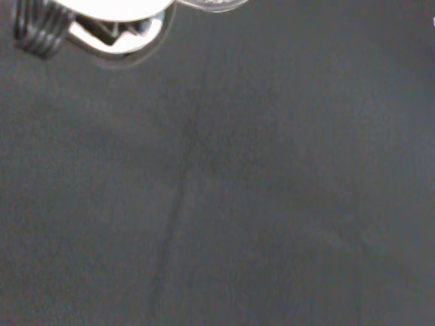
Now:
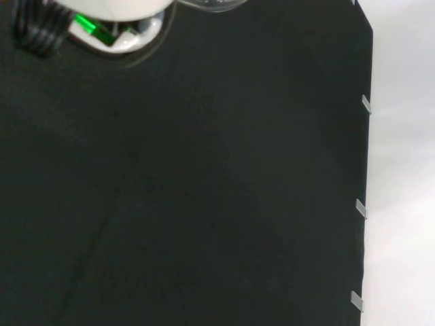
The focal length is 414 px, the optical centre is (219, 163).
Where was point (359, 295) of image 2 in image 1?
out of view
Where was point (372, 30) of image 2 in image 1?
out of view
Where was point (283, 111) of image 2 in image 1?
[344, 55]
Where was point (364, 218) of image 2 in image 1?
out of view
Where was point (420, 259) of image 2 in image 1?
out of view
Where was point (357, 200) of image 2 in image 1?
out of view
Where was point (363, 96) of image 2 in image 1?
out of view
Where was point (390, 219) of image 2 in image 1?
out of view
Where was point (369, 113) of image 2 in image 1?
out of view
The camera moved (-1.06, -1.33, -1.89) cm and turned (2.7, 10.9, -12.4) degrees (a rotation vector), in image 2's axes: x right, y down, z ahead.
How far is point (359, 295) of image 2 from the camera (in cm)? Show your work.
Same point in image 1: out of view, so can't triangulate
Estimated depth ≈ 67.7 cm
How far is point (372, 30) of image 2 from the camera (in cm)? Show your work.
Same point in image 1: out of view, so can't triangulate
Estimated depth ≈ 100.5 cm
